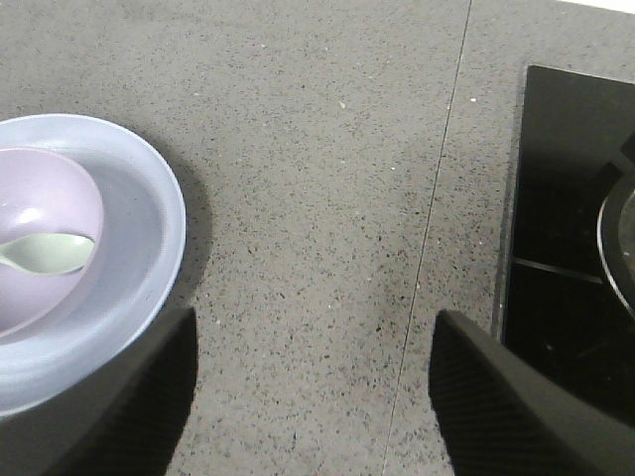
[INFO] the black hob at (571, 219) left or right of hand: right
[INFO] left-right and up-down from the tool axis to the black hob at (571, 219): right: 19.2 cm / down: 5.9 cm
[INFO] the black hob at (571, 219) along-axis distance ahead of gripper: 24.3 cm
